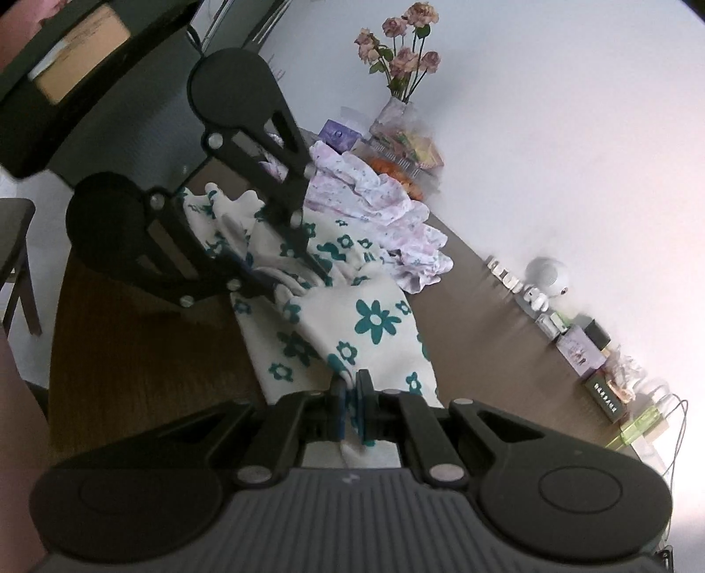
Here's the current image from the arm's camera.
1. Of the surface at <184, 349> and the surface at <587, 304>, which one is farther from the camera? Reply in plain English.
Of the surface at <587, 304> and the surface at <184, 349>, the more remote from the camera is the surface at <587, 304>.
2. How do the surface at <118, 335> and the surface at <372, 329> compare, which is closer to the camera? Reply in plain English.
Out of the surface at <118, 335> and the surface at <372, 329>, closest to the camera is the surface at <118, 335>.
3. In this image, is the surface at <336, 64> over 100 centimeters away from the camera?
Yes.
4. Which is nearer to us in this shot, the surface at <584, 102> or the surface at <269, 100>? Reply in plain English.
Comparing the surface at <584, 102> with the surface at <269, 100>, the nearer to the camera is the surface at <269, 100>.
